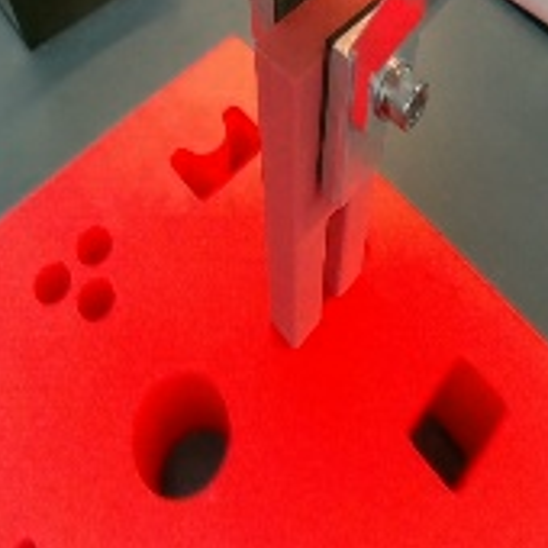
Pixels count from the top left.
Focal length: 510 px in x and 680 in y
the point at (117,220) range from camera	0.22 metres
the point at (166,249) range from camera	0.22 metres
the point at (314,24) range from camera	0.12 metres
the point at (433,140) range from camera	0.31 metres
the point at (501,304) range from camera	0.20 metres
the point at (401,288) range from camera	0.21 metres
